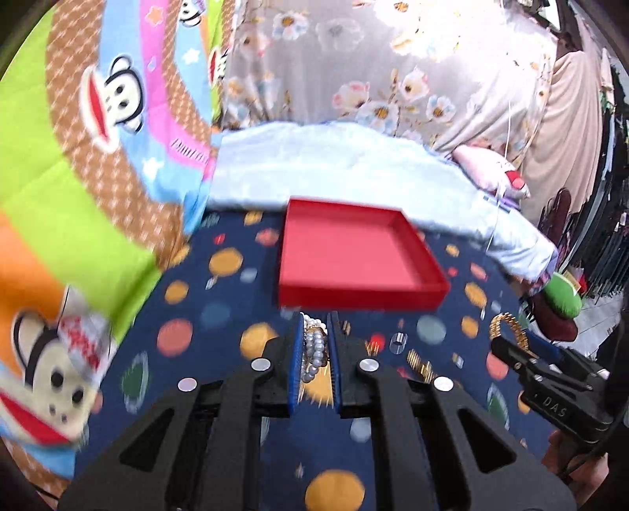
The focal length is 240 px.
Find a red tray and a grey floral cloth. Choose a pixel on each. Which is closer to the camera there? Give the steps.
Red tray: at (346, 256), depth ≈ 41.7 cm
Grey floral cloth: at (444, 75), depth ≈ 81.6 cm
Compare the depths: 41.7 < 81.6
Answer: red tray
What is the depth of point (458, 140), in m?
1.032
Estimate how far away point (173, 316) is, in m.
0.273
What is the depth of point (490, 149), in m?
1.003
